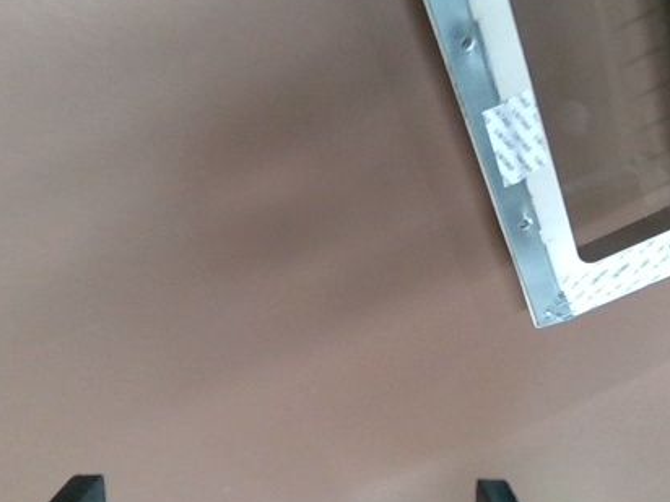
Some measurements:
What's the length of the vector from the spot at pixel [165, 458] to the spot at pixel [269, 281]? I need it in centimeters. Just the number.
16.6

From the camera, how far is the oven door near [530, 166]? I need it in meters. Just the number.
0.362

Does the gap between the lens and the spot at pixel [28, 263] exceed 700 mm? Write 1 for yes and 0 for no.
0

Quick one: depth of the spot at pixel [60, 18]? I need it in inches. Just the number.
12.6

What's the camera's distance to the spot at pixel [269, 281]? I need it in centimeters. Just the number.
40.9

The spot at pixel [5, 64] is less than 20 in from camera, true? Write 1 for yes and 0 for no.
1

